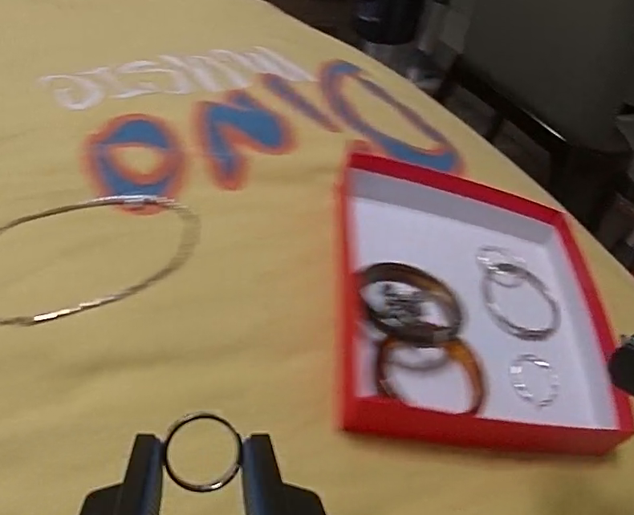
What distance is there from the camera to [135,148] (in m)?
0.36

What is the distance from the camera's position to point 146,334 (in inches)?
9.78

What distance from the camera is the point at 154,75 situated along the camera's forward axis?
461mm

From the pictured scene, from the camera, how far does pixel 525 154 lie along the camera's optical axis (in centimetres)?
176.6

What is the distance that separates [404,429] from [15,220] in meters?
0.27

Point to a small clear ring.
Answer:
[534,379]

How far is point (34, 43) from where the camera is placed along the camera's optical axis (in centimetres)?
49.2

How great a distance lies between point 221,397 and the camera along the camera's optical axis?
237 mm

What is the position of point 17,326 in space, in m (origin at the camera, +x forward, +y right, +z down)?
(0.227, -0.159, 0.034)

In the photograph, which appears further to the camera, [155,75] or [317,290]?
[155,75]

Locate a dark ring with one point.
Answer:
(201, 452)

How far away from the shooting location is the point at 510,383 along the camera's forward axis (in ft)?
0.99

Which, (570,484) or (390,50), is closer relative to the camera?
(570,484)

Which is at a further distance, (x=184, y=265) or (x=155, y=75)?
(x=155, y=75)

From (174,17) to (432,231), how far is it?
491 mm

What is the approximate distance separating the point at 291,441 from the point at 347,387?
0.129ft

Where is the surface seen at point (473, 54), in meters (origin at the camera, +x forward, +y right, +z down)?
(1.052, 0.385, -0.473)

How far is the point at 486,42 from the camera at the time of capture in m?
1.01

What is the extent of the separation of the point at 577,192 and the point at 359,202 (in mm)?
1225
